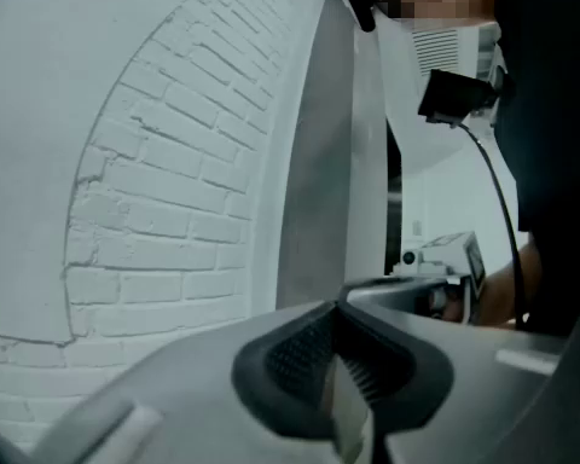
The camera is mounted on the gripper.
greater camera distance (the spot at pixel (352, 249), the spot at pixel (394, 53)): The spot at pixel (394, 53)
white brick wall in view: True
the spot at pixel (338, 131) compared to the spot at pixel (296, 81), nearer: The spot at pixel (338, 131)
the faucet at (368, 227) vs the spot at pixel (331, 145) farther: Not in view
